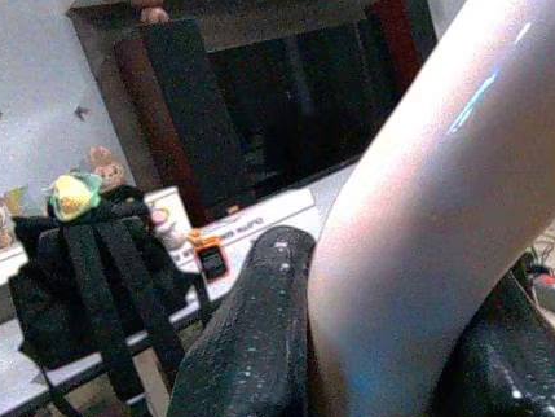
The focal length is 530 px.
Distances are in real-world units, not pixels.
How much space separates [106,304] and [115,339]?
6.0cm

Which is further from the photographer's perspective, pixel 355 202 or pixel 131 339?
pixel 131 339

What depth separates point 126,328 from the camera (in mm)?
939

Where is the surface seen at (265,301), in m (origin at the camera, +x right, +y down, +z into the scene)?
(-0.001, 0.012, 0.067)

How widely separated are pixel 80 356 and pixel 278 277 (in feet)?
3.216

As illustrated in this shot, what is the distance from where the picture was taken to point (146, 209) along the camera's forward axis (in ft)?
3.380

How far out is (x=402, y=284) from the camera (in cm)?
6.1

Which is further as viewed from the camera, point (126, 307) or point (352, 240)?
point (126, 307)

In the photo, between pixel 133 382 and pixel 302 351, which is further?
pixel 133 382

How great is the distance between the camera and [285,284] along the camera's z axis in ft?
0.232

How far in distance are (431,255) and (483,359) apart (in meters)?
0.013

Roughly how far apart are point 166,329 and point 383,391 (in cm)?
92.6

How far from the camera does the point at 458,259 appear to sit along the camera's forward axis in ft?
0.193

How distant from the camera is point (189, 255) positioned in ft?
3.928

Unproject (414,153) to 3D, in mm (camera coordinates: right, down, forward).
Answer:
(16, -6, 60)

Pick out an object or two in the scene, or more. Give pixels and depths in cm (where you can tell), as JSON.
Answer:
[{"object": "dark television", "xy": [294, 104]}, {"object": "grip", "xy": [487, 181], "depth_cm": 5.7}, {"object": "soft toy", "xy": [74, 197], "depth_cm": 90.6}]

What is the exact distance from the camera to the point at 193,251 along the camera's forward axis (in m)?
1.214

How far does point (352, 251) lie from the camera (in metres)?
0.064
